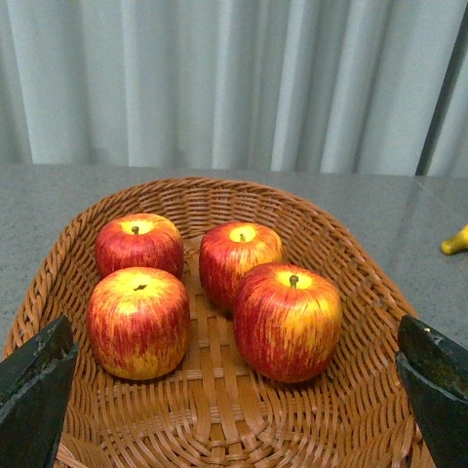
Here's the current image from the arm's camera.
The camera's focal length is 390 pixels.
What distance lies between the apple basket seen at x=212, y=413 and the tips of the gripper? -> Approx. 0.159 metres
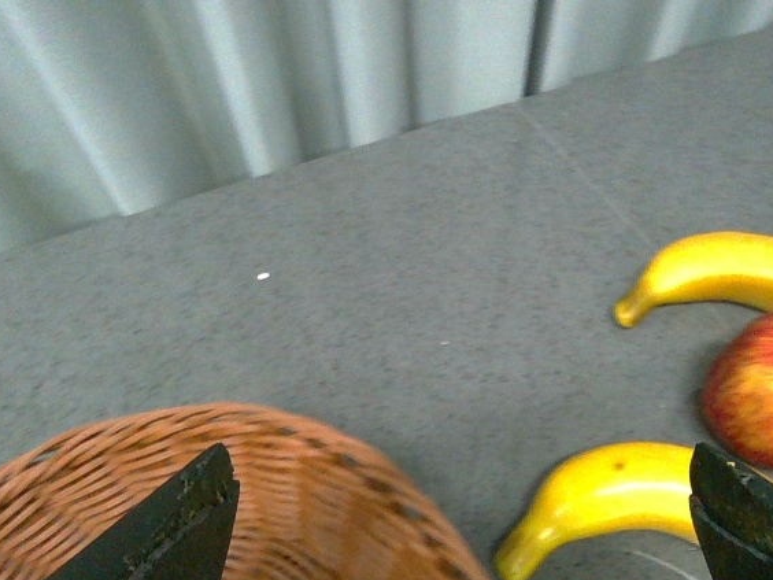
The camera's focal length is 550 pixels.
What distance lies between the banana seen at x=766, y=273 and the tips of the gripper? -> Approx. 0.289 metres
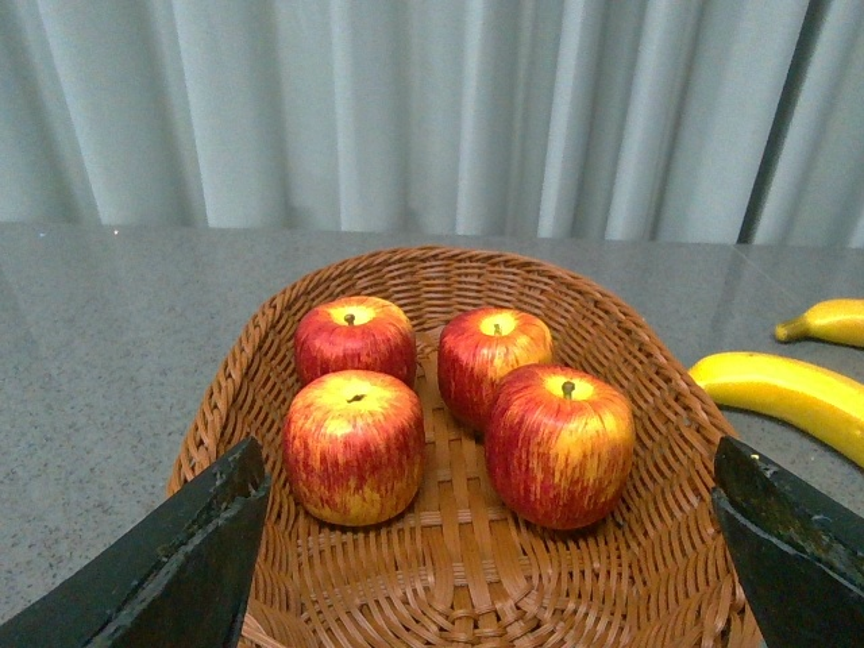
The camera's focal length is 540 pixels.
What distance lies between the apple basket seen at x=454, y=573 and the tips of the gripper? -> Approx. 0.160 metres
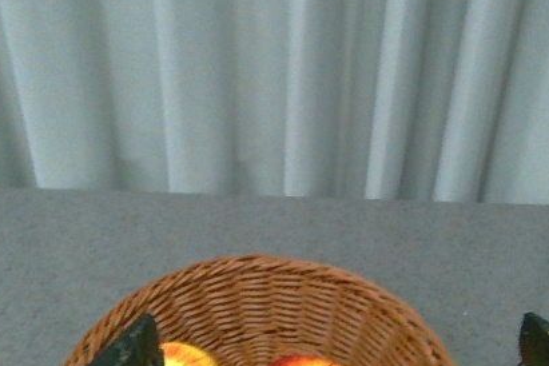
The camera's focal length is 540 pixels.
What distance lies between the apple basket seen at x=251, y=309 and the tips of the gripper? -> Approx. 0.321 metres
